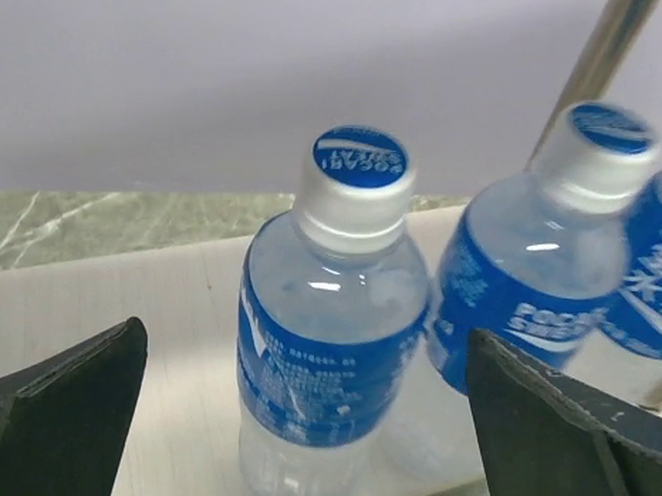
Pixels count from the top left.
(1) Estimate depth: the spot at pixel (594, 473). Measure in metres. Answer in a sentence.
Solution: In this image, the depth of the spot at pixel (594, 473) is roughly 0.076 metres.
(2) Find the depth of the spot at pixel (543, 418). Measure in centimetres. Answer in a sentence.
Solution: The distance from the camera to the spot at pixel (543, 418) is 9.4 centimetres.
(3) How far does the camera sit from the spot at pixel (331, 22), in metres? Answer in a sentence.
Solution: The range from the camera to the spot at pixel (331, 22) is 0.419 metres.
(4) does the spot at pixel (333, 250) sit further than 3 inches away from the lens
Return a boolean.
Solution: true
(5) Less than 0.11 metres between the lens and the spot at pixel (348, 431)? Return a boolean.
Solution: false
